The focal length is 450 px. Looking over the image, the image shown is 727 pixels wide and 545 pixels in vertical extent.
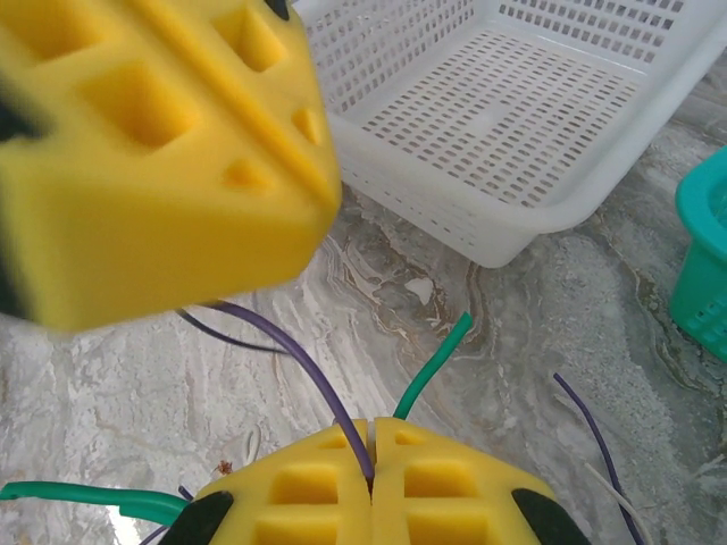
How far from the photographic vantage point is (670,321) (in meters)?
0.286

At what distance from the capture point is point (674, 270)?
1.005 feet

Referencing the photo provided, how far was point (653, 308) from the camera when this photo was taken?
292 millimetres

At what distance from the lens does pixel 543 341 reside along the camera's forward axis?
0.285 meters

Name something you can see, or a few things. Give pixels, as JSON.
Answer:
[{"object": "purple strand", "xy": [319, 379]}]

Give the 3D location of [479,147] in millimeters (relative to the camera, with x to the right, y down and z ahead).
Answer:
(98, -107, 376)

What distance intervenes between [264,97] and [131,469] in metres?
0.273

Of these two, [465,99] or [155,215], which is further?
[465,99]

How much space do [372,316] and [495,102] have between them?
0.794 feet

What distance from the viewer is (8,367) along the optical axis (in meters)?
0.302

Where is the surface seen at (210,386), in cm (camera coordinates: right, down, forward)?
(-9.9, 7.3, 28.5)

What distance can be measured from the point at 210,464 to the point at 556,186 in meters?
0.313

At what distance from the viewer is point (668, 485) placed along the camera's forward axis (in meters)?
0.236

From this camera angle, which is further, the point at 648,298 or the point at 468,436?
the point at 648,298

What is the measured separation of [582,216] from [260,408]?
0.693 ft

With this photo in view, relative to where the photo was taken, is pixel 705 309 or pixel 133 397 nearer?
pixel 705 309

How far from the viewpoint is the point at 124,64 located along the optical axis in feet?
0.167

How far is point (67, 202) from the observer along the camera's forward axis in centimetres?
4.3
